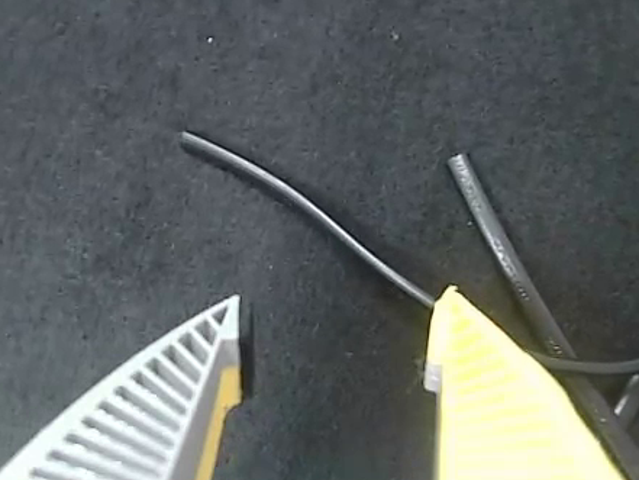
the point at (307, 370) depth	16 cm.
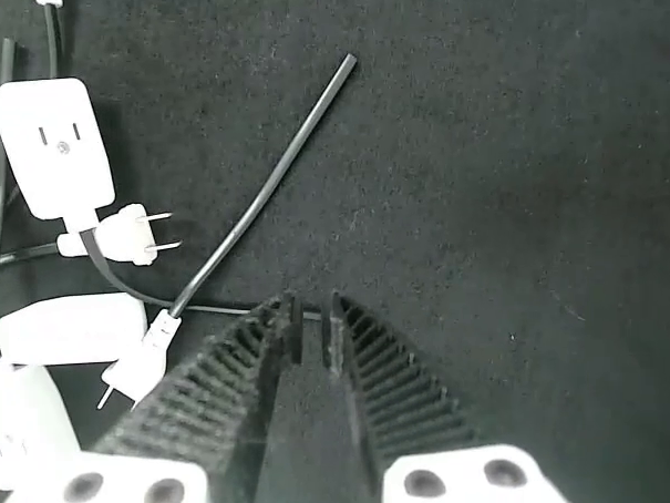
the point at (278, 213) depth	21 cm.
